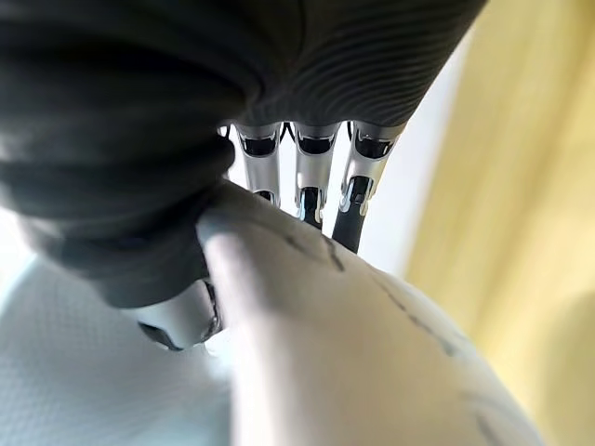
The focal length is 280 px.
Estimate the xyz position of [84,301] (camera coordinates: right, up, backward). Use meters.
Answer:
(-0.048, -0.016, -0.067)

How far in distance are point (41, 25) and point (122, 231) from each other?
31 millimetres

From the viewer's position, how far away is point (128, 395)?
0.08 m

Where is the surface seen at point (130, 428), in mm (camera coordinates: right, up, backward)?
(-44, -54, -77)

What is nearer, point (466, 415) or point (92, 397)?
point (466, 415)

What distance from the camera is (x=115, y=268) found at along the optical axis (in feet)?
0.18

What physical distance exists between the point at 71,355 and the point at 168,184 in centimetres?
5.4

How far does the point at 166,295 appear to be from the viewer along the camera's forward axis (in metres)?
0.07

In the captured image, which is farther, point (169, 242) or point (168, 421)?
point (168, 421)

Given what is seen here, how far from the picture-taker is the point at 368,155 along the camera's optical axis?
0.12 m

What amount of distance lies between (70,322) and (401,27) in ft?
0.30

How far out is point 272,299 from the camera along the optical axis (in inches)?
2.21

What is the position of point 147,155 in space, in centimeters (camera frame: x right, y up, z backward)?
(-2.3, 1.3, -4.6)

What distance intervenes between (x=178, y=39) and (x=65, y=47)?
0.043 feet

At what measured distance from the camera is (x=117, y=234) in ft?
0.17

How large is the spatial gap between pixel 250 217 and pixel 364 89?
3.8 cm

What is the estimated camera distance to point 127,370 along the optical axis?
78 mm

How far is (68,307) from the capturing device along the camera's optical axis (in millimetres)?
64

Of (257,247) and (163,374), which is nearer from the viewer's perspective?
(257,247)

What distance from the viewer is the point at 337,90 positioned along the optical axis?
0.06m

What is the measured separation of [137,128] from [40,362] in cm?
6.3
